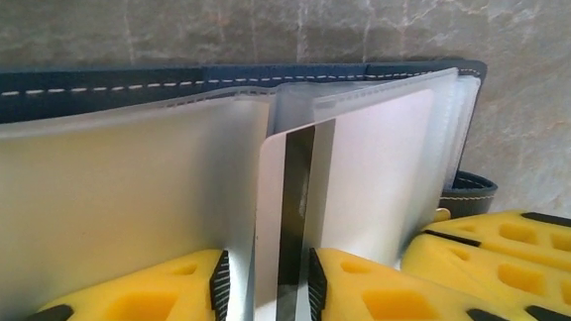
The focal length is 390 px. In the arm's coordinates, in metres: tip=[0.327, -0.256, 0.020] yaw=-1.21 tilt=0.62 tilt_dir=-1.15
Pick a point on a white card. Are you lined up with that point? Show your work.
White card: at (377, 180)
Spot straight below the gripper: (267, 266)
Offset right in the image ≈ 0.029 m
Offset up in the image ≈ 0.016 m
Image right, in the arm's axes = (cos(yaw), sin(yaw)) = (cos(-1.21), sin(-1.21)) = (0.353, -0.936)
Image up, in the arm's axes = (-sin(yaw), cos(yaw)) = (0.936, 0.353)
Move = offset right · image right + offset up · image up = 0.029 · (0.353, -0.936) + 0.016 · (0.936, 0.353) = (0.025, -0.021) m
Target = tip + move = (0.327, -0.256) + (0.025, -0.021) = (0.352, -0.277) m
Length of the move = √(0.025² + (-0.021)²) = 0.033 m
Lined up (within 0.02 m)? 0.033 ≥ 0.02, so no
